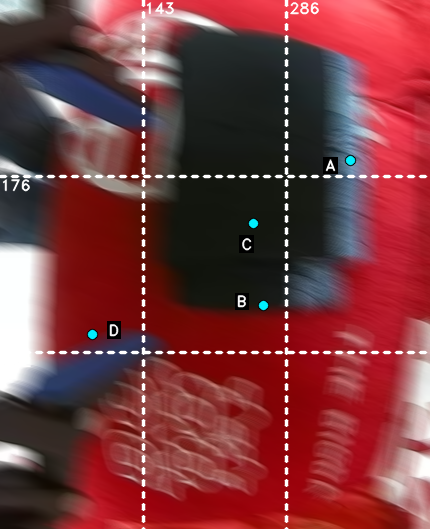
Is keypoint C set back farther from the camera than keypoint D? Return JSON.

{"value": false}

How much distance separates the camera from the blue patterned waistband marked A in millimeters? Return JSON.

{"value_mm": 298}

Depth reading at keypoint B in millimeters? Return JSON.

{"value_mm": 314}

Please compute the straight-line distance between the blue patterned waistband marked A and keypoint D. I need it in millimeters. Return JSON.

{"value_mm": 333}

